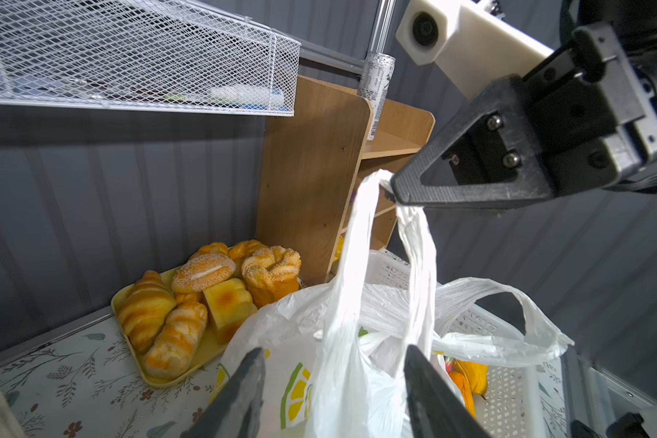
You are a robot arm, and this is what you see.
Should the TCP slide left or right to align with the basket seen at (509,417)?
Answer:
Should be right.
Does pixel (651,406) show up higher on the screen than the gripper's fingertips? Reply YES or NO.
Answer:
NO.
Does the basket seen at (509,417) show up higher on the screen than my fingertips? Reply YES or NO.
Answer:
NO.
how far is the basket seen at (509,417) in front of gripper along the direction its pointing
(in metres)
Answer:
Roughly 0.14 metres ahead of the tips.
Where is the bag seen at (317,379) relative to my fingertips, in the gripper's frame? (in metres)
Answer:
Go 0.01 metres left, 0.02 metres down and 0.01 metres forward.
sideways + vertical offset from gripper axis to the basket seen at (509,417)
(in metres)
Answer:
Go 0.27 metres right and 0.33 metres down.
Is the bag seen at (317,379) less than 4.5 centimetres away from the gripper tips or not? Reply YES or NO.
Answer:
YES.
